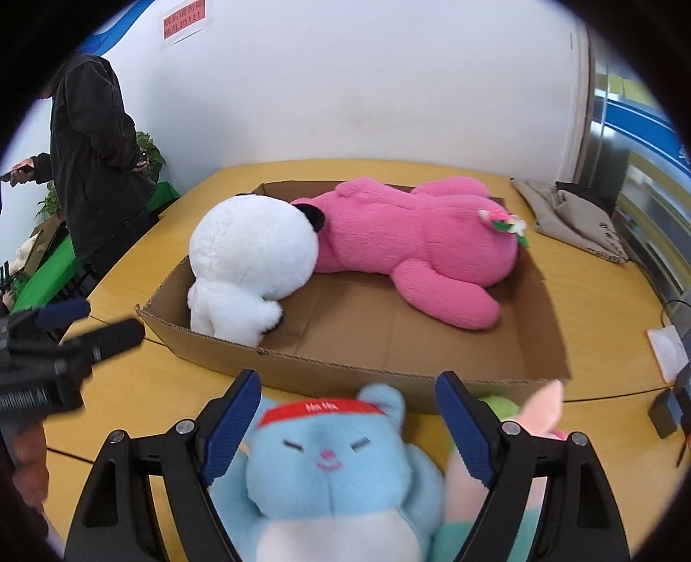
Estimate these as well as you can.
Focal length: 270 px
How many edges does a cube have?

Twelve

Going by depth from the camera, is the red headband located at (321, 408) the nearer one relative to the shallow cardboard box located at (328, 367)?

Yes

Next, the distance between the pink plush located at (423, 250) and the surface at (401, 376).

7.0 inches

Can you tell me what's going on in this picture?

Several colorful plush toys are on a yellow table, some of them lying in a cardboard box, with black gripper jaws in front and a person in dark clothes standing to the left.

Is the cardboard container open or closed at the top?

Open

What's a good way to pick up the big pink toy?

Grip its soft body gently and lift slowly

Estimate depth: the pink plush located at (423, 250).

12.1 inches

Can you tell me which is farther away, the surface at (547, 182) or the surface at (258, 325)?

The surface at (547, 182)

